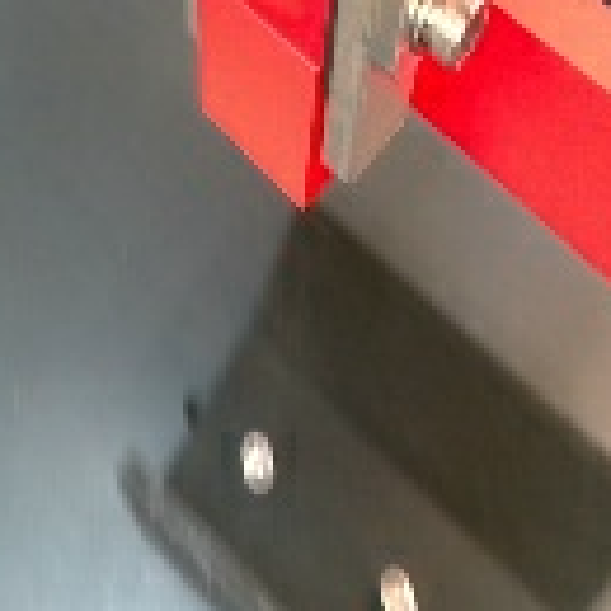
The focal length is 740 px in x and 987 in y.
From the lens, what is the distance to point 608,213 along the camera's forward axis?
14.9cm

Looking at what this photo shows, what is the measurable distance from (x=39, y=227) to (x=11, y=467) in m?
0.06

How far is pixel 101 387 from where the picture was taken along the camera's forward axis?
0.24 meters

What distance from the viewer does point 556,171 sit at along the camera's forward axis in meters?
0.15

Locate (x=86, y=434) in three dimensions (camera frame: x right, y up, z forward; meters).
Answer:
(-0.071, -0.031, 0.238)

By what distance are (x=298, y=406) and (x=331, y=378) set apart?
0.01m

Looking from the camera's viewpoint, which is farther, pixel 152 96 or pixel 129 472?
pixel 152 96

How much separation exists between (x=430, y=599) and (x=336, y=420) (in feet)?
0.16

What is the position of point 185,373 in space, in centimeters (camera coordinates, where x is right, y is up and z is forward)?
(-4.0, -1.7, 24.7)

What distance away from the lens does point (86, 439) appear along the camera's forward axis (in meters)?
0.24

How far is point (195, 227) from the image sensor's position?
262 mm

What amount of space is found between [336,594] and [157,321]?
88mm

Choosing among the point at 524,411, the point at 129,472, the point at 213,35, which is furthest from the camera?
the point at 524,411

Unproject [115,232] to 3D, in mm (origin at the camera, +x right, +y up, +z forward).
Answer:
(-68, 20, 259)

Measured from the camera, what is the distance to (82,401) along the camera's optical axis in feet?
0.79

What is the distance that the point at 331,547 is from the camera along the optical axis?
0.23 m

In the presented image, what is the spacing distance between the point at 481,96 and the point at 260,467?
112 mm

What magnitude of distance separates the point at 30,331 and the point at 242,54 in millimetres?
136

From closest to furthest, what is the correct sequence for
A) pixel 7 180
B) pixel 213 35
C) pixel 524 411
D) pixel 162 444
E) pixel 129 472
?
pixel 213 35 < pixel 129 472 < pixel 524 411 < pixel 162 444 < pixel 7 180

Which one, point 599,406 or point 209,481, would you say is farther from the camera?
point 599,406

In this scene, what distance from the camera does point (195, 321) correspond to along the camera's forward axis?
0.25 m

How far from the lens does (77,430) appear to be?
0.24 m

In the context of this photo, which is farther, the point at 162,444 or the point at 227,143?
the point at 227,143
